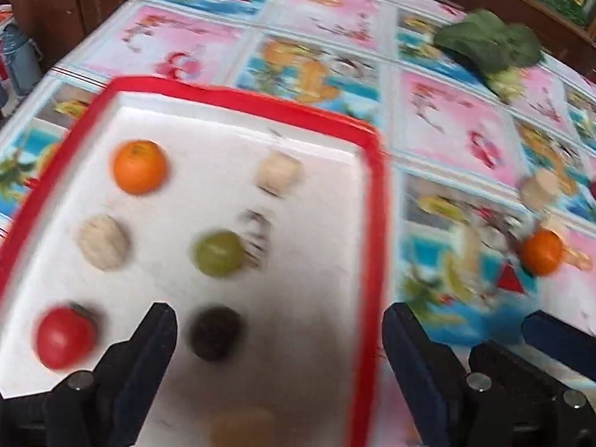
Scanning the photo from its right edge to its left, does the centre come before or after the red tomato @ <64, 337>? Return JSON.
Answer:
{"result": "before"}
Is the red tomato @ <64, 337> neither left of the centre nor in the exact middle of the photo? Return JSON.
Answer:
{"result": "no"}
